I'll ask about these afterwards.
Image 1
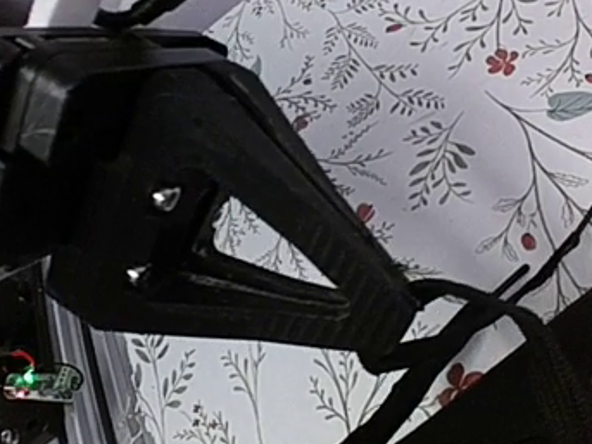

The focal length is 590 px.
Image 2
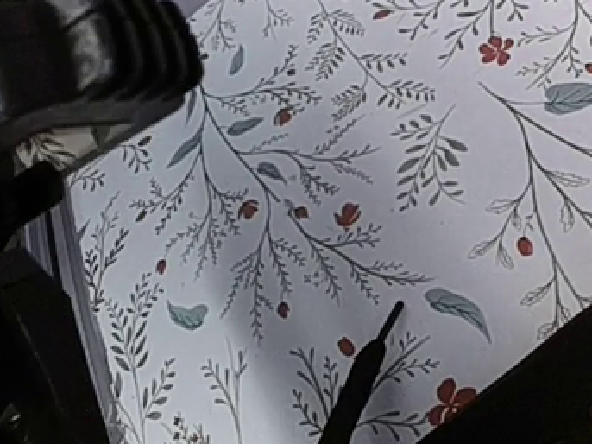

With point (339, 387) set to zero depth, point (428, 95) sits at 5 centimeters.
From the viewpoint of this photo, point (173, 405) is 25 centimeters away.
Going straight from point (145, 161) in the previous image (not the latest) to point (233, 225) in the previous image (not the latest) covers 19 centimeters.
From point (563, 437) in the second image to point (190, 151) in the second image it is 26 centimeters.
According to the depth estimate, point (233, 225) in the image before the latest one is 31 centimeters from the camera.
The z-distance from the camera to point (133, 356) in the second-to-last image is 30 centimeters.
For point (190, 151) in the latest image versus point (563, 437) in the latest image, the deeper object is point (190, 151) in the latest image.
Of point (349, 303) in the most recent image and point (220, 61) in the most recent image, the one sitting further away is point (220, 61) in the most recent image.
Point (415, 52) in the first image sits 31 centimeters from the camera.
